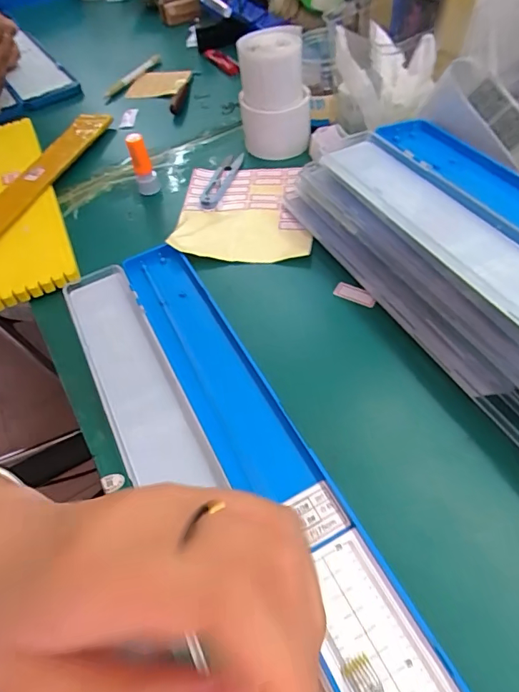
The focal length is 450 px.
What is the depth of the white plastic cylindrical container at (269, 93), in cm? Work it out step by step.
Edges: (264, 28), (283, 160)
Real size ~ 16.4 cm
Size in the image = sqrt((283 - 264)**2 + (160 - 28)**2) = 133 px
Depth = focal length * real size / size in the image = 450 * 16.4 / 133 = 55.5 cm
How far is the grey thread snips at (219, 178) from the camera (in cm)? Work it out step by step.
Edges: (242, 152), (206, 209)
Real size ~ 8.1 cm
Size in the image = sqrt((242 - 206)**2 + (209 - 152)**2) = 67 px
Depth = focal length * real size / size in the image = 450 * 8.1 / 67 = 54.4 cm
